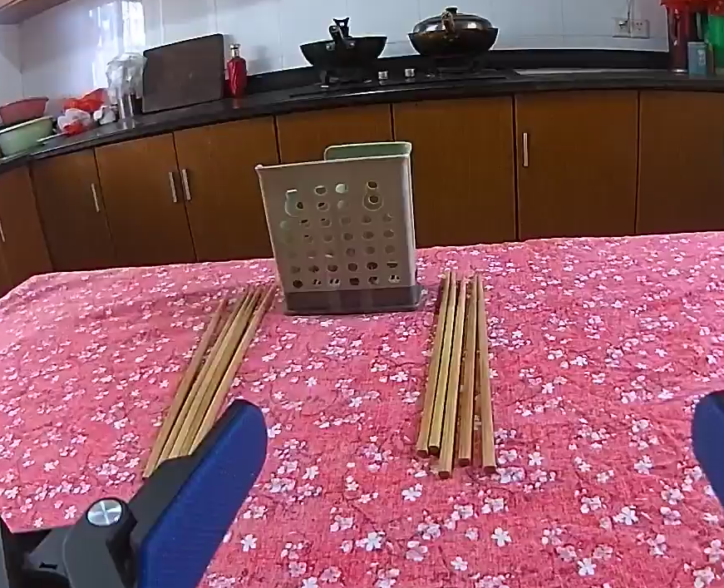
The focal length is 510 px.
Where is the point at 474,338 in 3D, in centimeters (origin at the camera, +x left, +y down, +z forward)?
(-8.8, 3.6, 39.7)

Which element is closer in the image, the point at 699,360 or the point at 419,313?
the point at 699,360

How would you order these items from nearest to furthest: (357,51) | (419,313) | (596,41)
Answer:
(419,313), (357,51), (596,41)

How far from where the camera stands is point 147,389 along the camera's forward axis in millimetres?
396

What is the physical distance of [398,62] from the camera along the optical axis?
1862 mm

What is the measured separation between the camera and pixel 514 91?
1429mm

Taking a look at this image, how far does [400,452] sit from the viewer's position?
0.986 ft

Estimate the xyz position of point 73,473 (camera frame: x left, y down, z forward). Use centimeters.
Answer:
(20.9, 12.6, 30.4)

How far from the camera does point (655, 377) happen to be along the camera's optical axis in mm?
309

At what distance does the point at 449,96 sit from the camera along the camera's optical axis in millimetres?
1468

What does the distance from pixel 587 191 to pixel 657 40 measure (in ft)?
3.03

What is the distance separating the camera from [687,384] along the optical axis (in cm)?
29.6

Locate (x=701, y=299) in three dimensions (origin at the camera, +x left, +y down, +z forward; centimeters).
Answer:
(-30.9, 1.0, 39.9)

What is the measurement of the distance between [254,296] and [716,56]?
6.585 feet

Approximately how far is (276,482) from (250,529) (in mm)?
37

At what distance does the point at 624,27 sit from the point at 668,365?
2.03 meters

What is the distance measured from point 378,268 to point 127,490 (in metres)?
0.28

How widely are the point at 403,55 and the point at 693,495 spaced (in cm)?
203.2

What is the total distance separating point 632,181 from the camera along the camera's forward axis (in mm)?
1485

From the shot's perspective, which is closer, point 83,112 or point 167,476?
point 167,476

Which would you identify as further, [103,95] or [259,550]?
[103,95]

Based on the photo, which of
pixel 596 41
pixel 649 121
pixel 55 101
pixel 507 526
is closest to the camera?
pixel 507 526

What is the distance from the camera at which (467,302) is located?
0.46 m
